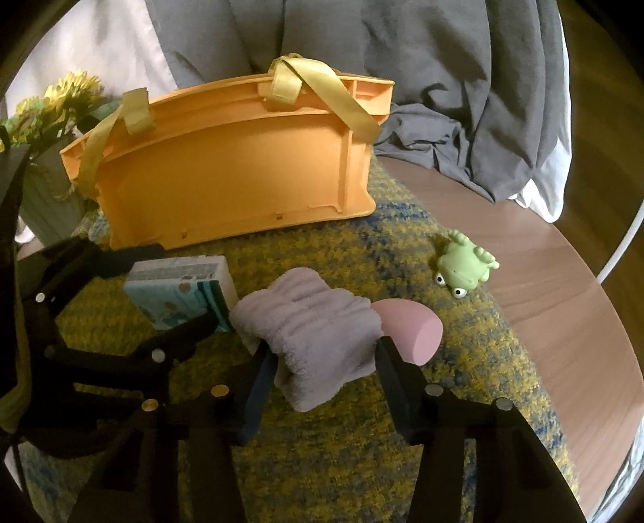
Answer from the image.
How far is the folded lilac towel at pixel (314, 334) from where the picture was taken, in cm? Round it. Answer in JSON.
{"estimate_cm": 10}
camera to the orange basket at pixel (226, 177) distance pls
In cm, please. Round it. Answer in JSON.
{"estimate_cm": 18}
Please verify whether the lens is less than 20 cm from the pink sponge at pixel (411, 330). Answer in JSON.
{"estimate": true}
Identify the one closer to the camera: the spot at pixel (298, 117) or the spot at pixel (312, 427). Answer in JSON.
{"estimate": "spot at pixel (312, 427)"}
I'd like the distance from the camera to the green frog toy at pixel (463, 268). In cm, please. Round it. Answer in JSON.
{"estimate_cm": 17}
